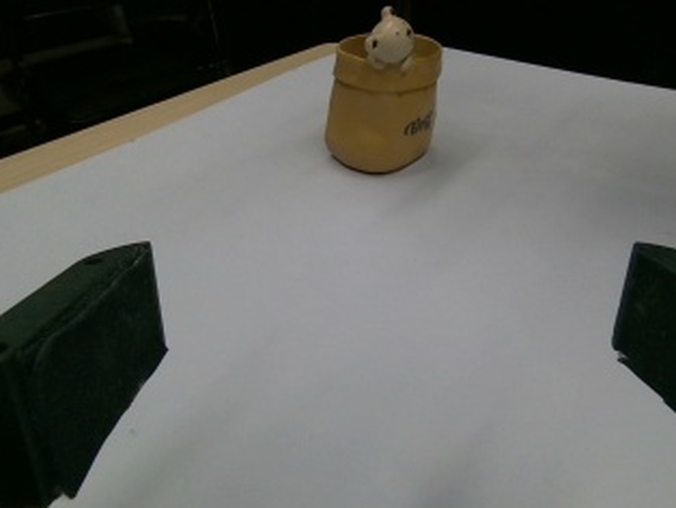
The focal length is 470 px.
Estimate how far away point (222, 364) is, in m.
0.209
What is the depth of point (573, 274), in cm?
25.8
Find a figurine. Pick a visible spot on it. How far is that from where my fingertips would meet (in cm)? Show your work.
Where the fingertips would meet: pixel (397, 266), depth ≈ 11.2 cm
Figurine: pixel (388, 37), depth ≈ 27.5 cm
Ahead = object depth - fingertip depth = 27.5 - 11.2 = 16.3 cm
Right of the fingertips ≈ 1.0 cm
Down from the fingertips ≈ -13.2 cm
Distance = √(ahead² + right² + down²) = √(16.3² + 1.0² + (-13.2)²) = 21.0 cm
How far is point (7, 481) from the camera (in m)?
0.060
